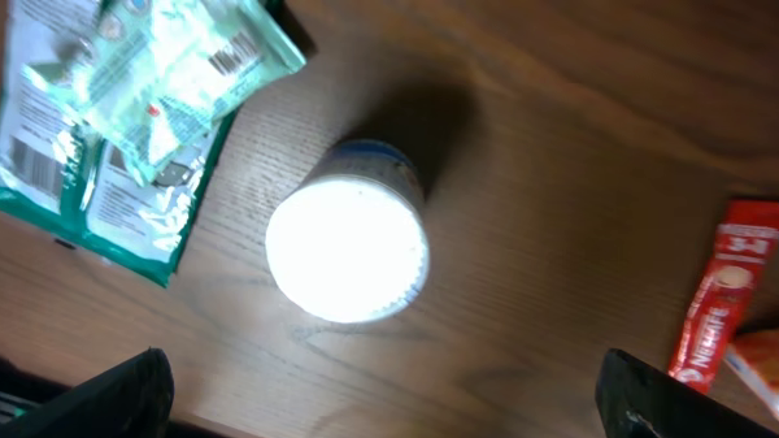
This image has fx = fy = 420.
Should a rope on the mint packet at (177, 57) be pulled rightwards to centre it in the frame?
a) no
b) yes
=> b
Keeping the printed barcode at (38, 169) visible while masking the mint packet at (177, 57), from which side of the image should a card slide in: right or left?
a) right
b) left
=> a
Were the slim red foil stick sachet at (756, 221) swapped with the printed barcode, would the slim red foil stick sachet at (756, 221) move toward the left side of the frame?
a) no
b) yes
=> b
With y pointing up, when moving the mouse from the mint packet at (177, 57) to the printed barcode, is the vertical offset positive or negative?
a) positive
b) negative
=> b
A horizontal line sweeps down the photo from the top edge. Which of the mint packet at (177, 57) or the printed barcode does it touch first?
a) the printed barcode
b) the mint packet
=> b
